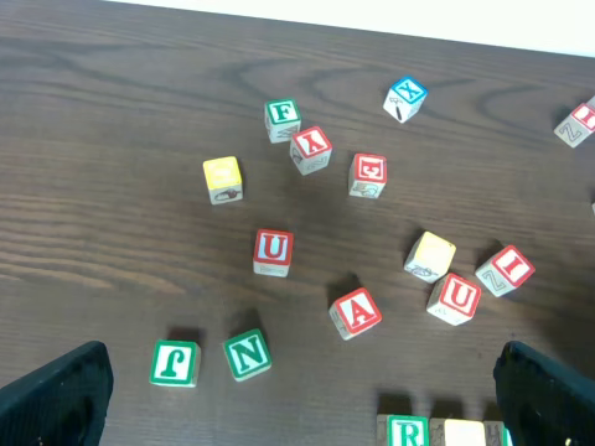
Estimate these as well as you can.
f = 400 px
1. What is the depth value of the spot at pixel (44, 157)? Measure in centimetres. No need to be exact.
Estimated at 39 centimetres.
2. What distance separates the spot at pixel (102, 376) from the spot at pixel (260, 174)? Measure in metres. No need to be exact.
~0.32 metres
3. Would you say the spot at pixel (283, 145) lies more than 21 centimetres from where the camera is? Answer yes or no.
Yes.
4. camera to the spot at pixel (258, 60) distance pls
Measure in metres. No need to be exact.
Maybe 0.46 metres.
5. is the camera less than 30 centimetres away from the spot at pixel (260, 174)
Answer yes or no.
No.
